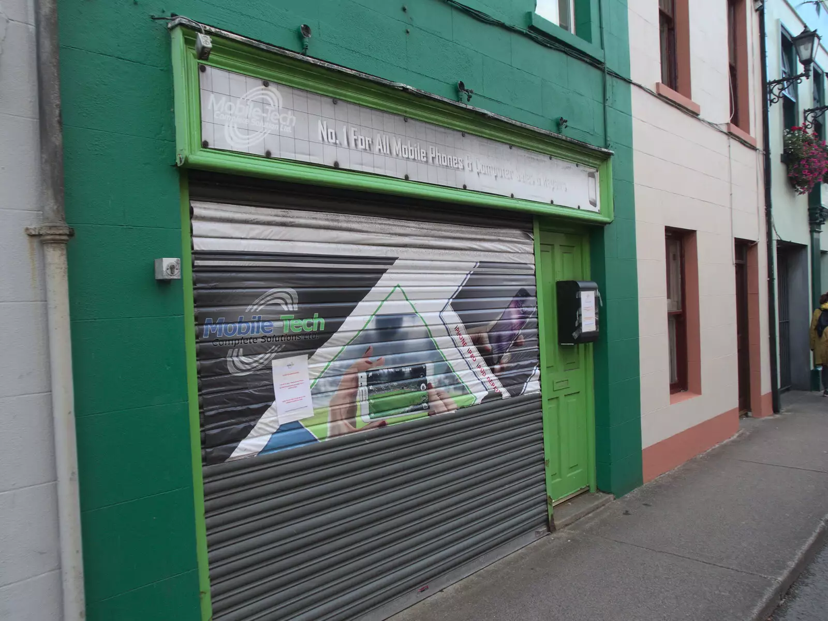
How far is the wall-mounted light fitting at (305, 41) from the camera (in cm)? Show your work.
Edge pixels: (305, 23), (305, 55)
Actual span ≈ 17.8 cm
Apparent span = 55 - 23 = 32 px
Focal length ≈ 610 px
Depth = focal length · actual span / apparent span = 610 · 17.8 / 32 = 339.3 cm
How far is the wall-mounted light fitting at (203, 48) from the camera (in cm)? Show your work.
Edge pixels: (204, 33), (202, 60)
Actual span ≈ 12.4 cm
Apparent span = √((204 - 202)² + (60 - 33)²) = 27 px
Depth = focal length · actual span / apparent span = 610 · 12.4 / 27 = 280.1 cm
